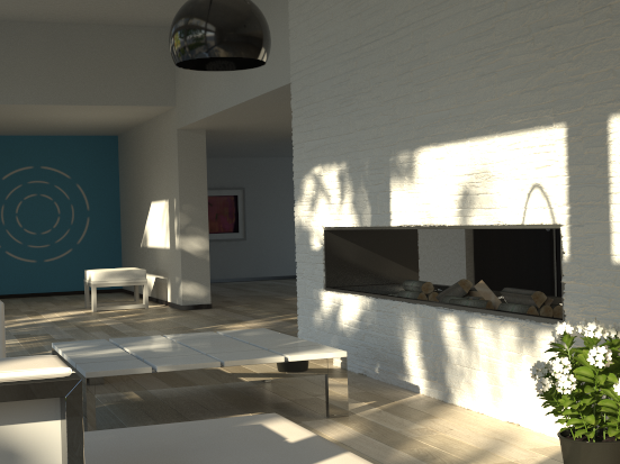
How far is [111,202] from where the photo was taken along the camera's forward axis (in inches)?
545

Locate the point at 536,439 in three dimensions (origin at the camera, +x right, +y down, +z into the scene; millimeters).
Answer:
(926, 853, 4113)

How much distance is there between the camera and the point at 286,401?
16.8 ft

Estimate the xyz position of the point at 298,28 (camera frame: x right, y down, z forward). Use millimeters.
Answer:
(-77, -1378, 6747)

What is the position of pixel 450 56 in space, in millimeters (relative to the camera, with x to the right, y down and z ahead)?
(679, -849, 4840)

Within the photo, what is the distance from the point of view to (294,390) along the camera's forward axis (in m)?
5.46

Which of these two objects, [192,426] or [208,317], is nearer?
[192,426]

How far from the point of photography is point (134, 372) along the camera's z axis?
14.2 feet

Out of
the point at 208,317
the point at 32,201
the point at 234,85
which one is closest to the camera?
the point at 234,85

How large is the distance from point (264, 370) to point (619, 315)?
1617 mm

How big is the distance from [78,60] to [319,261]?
16.2ft

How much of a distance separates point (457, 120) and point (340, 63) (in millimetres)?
1508

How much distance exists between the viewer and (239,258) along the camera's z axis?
15658 mm

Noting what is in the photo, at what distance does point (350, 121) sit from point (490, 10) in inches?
63.8

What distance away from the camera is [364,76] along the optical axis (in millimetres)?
5789

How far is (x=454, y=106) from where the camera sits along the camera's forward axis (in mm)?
4823

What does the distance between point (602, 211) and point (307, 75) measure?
3.19 metres

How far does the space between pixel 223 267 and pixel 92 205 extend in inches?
103

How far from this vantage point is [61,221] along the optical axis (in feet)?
44.6

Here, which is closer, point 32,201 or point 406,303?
point 406,303

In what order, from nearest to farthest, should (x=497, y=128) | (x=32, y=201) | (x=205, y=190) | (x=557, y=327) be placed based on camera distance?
(x=557, y=327)
(x=497, y=128)
(x=205, y=190)
(x=32, y=201)

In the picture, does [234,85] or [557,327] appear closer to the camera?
[557,327]

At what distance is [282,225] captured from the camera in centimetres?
1592
